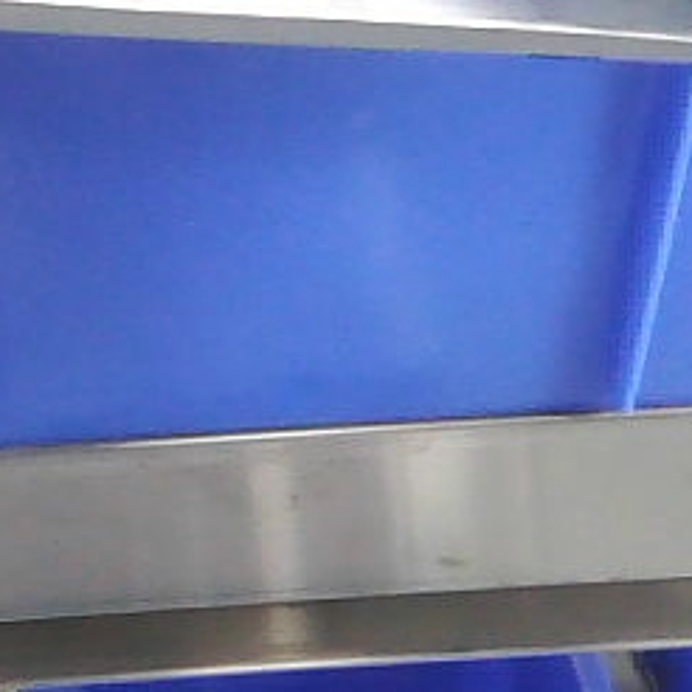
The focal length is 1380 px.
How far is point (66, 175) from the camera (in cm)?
35.8
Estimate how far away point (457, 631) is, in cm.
47.5
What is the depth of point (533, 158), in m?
0.364
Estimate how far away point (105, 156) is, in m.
0.356
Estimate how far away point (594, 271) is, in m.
0.386
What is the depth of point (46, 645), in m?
0.473
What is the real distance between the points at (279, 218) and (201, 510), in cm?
10.1
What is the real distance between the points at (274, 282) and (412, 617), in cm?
15.6
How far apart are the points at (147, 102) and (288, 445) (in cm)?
11.7
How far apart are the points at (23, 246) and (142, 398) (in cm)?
6.0
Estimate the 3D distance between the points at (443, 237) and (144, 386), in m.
0.095
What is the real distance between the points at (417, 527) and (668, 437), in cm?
8.1
